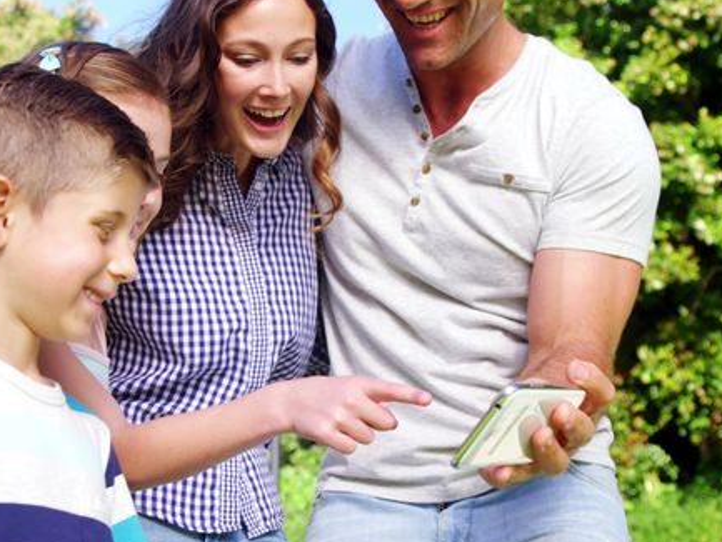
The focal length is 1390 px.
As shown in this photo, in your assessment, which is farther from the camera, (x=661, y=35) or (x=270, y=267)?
(x=661, y=35)

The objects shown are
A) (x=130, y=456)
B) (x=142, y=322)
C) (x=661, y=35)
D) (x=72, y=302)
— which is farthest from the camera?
(x=661, y=35)

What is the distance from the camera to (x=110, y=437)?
88.1 inches

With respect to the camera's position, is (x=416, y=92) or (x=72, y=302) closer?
(x=72, y=302)

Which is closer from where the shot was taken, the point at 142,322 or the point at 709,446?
the point at 142,322

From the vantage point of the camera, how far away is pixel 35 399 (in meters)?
1.96

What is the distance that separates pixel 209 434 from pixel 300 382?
19 cm

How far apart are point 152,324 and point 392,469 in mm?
647

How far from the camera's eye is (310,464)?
9991 millimetres

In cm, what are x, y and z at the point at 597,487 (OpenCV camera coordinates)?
(50, 46, 296)

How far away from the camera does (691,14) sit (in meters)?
8.61

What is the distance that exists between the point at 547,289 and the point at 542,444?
59cm

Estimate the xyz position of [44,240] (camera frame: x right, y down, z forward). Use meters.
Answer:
(-0.44, -0.04, 1.92)

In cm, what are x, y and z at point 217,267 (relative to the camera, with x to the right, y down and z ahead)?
(-30, -1, 289)

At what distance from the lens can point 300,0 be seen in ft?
9.48

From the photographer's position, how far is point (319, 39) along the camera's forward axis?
3047mm

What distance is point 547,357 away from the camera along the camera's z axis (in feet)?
9.30

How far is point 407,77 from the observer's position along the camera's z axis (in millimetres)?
3204

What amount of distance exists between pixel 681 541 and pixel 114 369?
4.99 m

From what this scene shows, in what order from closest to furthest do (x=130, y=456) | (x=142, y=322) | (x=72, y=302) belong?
(x=72, y=302) < (x=130, y=456) < (x=142, y=322)

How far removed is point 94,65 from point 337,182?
31.5 inches

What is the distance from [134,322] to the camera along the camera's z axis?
2797 millimetres

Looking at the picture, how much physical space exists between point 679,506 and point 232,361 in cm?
640
